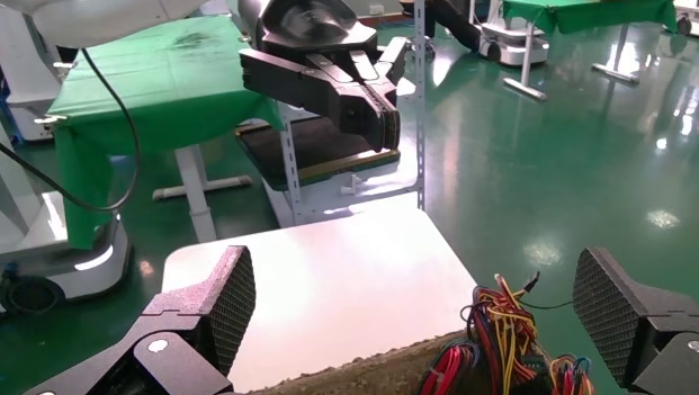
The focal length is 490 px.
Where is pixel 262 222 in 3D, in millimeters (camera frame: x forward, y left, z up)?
(2345, 404, -120)

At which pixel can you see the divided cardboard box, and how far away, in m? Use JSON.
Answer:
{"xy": [352, 389], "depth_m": 0.429}

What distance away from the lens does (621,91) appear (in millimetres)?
3496

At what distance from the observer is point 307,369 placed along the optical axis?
782mm

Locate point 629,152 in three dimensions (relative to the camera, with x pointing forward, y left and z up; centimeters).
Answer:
(268.6, -158.4, 25.6)

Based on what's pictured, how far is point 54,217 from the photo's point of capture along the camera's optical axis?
193.2 cm

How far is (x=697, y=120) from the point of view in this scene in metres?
2.969

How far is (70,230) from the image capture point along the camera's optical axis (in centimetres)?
137.4

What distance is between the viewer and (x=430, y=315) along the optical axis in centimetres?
86.8

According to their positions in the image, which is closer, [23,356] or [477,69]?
[23,356]

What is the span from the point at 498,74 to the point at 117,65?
311.4 centimetres

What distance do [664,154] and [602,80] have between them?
1.314 m

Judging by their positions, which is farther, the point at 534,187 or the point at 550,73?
the point at 550,73

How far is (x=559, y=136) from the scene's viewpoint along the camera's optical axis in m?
2.930

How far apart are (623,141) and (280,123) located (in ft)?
7.286

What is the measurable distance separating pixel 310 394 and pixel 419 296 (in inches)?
20.67

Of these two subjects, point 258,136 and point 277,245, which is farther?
point 258,136

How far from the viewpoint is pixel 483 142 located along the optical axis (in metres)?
2.946
